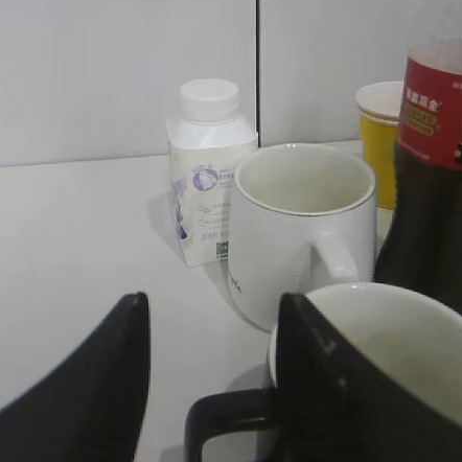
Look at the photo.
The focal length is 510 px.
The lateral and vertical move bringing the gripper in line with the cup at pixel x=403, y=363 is 3 inches right and 3 inches down.
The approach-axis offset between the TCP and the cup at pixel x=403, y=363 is 3 inches.
